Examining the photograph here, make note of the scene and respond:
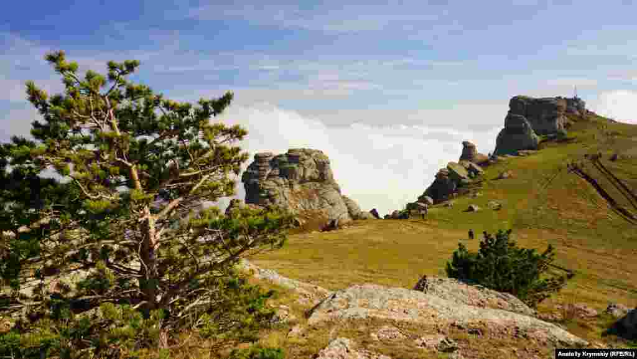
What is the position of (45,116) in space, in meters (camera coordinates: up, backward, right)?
(1.86, -11.73, -7.99)

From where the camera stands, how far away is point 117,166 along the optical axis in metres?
12.5

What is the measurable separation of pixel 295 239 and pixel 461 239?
33.0 meters

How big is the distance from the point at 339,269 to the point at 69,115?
40716 mm

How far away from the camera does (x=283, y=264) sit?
170 feet

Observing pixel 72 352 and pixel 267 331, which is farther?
pixel 267 331

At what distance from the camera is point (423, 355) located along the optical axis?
45.6 feet

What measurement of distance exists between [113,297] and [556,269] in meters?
66.3

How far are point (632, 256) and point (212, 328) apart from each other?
281 ft

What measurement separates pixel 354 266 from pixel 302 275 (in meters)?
11.9

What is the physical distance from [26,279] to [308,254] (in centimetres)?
5159

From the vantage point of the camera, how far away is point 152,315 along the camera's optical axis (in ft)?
37.4

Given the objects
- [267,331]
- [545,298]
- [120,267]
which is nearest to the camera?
[120,267]

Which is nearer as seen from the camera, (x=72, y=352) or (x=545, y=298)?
(x=72, y=352)

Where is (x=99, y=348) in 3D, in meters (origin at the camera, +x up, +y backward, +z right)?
(-4.41, -10.43, -5.69)

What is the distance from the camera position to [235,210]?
13523 mm

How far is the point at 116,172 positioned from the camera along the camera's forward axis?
1189 cm

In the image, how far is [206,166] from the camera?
14.5m

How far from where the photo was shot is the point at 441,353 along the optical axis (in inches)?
569

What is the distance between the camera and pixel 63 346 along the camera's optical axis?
1018 centimetres

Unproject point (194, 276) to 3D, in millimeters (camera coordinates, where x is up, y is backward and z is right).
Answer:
(-3112, -12844, -3980)

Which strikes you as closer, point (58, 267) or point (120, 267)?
point (58, 267)

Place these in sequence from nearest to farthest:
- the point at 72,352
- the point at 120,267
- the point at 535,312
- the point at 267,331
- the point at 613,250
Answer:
the point at 72,352 → the point at 120,267 → the point at 267,331 → the point at 535,312 → the point at 613,250
